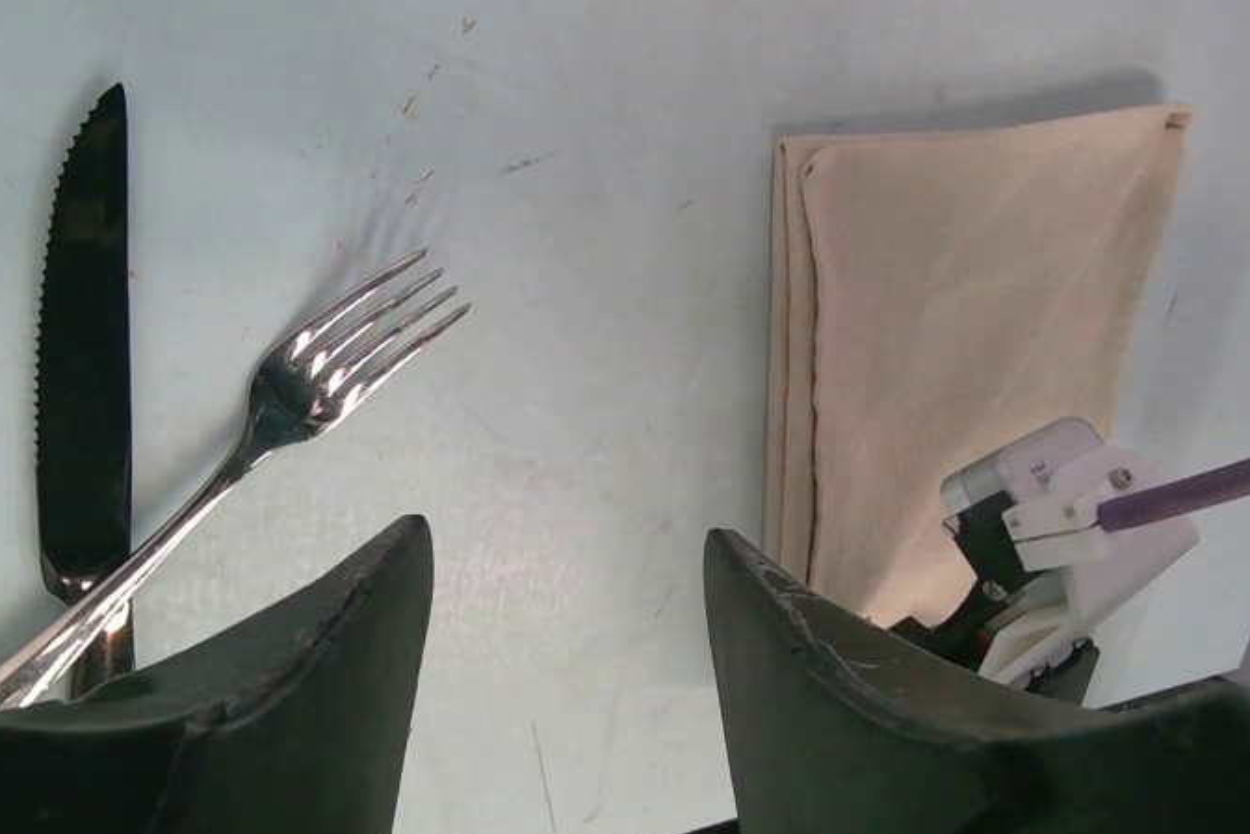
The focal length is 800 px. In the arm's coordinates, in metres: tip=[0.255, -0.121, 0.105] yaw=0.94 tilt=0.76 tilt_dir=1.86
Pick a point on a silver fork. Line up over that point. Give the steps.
Silver fork: at (314, 381)
Spot straight below the gripper: (394, 423)
Offset right in the image ≈ -0.021 m
Offset up in the image ≈ 0.015 m
Image right, in the arm's axes = (cos(yaw), sin(yaw)) = (cos(0.94), sin(0.94)) = (0.590, 0.808)
Image up, in the arm's axes = (-sin(yaw), cos(yaw)) = (-0.808, 0.590)
Move = offset right × image right + offset up × image up = -0.021 × (0.590, 0.808) + 0.015 × (-0.808, 0.590) = (-0.025, -0.008) m
New position = tip + move = (0.255, -0.121) + (-0.025, -0.008) = (0.230, -0.129) m
Length of the move = √((-0.025)² + (-0.008)²) = 0.026 m
Already lined up (within 0.02 m)? 0.026 ≥ 0.02, so no
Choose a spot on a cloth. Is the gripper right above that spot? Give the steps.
Cloth: at (964, 242)
Spot straight below the gripper: (394, 423)
Offset right in the image ≈ 0.248 m
Offset up in the image ≈ 0.045 m
Image right, in the arm's axes = (cos(yaw), sin(yaw)) = (cos(0.94), sin(0.94)) = (0.590, 0.808)
Image up, in the arm's axes = (-sin(yaw), cos(yaw)) = (-0.808, 0.590)
Move = offset right × image right + offset up × image up = 0.248 × (0.590, 0.808) + 0.045 × (-0.808, 0.590) = (0.110, 0.227) m
New position = tip + move = (0.255, -0.121) + (0.110, 0.227) = (0.365, 0.106) m
Length of the move = √(0.110² + 0.227²) = 0.252 m
Lined up (within 0.02 m)? 0.252 ≥ 0.02, so no
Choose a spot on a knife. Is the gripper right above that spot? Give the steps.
Knife: at (84, 314)
Spot straight below the gripper: (394, 423)
Offset right in the image ≈ -0.072 m
Offset up in the image ≈ 0.036 m
Image right, in the arm's axes = (cos(yaw), sin(yaw)) = (cos(0.94), sin(0.94)) = (0.590, 0.808)
Image up, in the arm's axes = (-sin(yaw), cos(yaw)) = (-0.808, 0.590)
Move = offset right × image right + offset up × image up = -0.072 × (0.590, 0.808) + 0.036 × (-0.808, 0.590) = (-0.072, -0.037) m
New position = tip + move = (0.255, -0.121) + (-0.072, -0.037) = (0.183, -0.158) m
Length of the move = √((-0.072)² + (-0.037)²) = 0.081 m
Lined up (within 0.02 m)? 0.081 ≥ 0.02, so no
